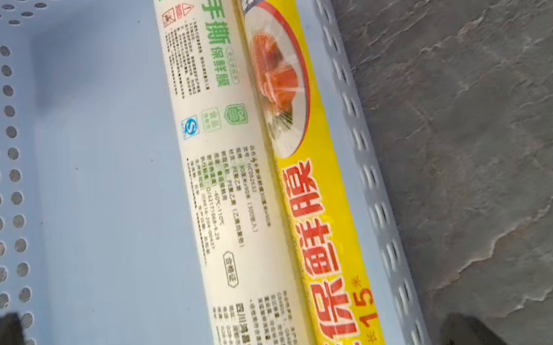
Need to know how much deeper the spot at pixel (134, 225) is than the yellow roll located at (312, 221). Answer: approx. 3 in
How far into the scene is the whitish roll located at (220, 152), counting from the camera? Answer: approx. 8 in
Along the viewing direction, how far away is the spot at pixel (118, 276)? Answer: approx. 11 in
